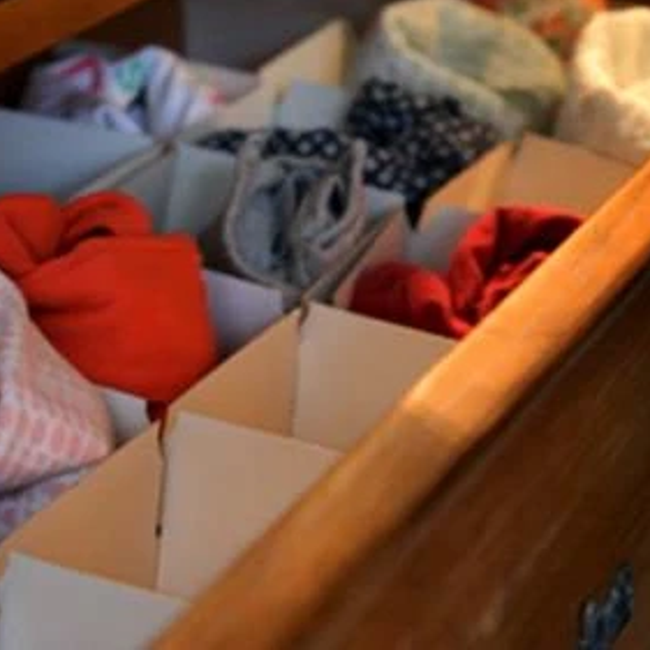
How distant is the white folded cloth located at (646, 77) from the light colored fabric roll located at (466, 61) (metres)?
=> ~0.09 m
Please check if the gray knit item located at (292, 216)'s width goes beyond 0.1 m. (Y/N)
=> N
